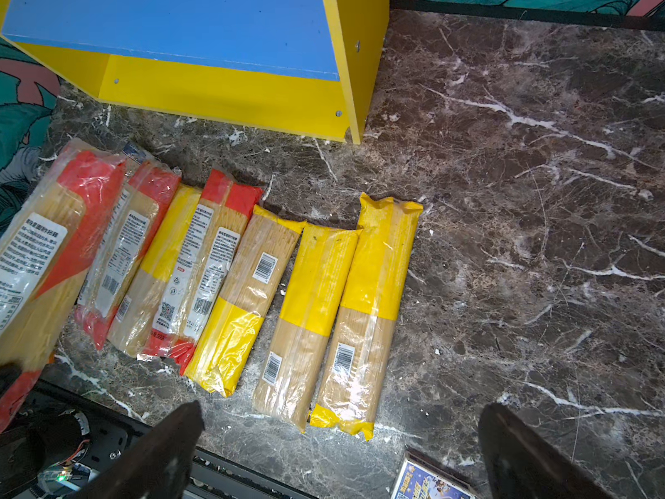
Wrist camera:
Straight-line distance, the spot at (417, 160) to the table at (548, 217)?
19.5 centimeters.
Work out how far the table at (548, 217) is from the camera's viewpoint.
38.1 centimeters.
Which sits closer to the camera, the spot at (247, 78) or the spot at (324, 381), in this frame?
The spot at (324, 381).
What depth would a depth sensor at the camera report for the spot at (569, 399)?
34.9 centimeters.
how far away is the spot at (251, 210) from the camera in this shot
44.2 centimeters.
Find the real distance, not the image one, between the spot at (324, 381) and the spot at (247, 78).
47.2 centimeters.
please estimate depth for the spot at (14, 121)
55.8 centimeters.
